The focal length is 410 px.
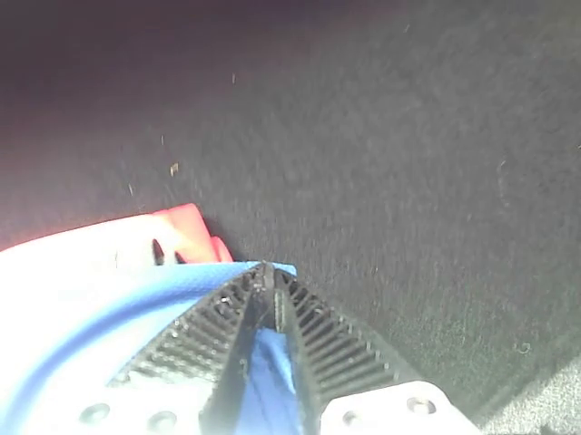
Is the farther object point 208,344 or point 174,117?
point 174,117

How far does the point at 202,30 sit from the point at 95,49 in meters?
0.055

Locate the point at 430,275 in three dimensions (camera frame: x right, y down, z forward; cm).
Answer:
(6.6, 2.9, 18.7)

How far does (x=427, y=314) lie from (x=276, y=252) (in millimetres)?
72

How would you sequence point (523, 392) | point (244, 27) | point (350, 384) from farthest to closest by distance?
point (244, 27) > point (523, 392) > point (350, 384)

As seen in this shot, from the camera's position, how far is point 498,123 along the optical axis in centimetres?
20.7

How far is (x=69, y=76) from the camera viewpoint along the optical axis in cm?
20.7

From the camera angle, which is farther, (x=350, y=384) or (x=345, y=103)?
(x=345, y=103)

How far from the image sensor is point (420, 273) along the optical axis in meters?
0.188

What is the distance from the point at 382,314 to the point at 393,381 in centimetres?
10.2

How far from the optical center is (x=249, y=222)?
0.627ft

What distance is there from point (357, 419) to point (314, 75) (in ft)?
0.569

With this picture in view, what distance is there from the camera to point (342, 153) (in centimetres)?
19.9

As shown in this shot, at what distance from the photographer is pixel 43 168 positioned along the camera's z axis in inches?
7.67

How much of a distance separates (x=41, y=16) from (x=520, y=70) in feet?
0.826

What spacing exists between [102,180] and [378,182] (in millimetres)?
130

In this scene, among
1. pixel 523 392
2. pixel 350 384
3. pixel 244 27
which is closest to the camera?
pixel 350 384

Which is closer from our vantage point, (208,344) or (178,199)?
(208,344)

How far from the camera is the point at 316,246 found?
0.189 metres

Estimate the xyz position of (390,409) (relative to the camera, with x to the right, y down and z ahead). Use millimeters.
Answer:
(19, 36, 76)

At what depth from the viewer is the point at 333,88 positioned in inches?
8.24

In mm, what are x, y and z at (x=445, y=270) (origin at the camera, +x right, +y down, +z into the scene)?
(72, 27, 188)

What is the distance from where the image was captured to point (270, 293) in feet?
0.396
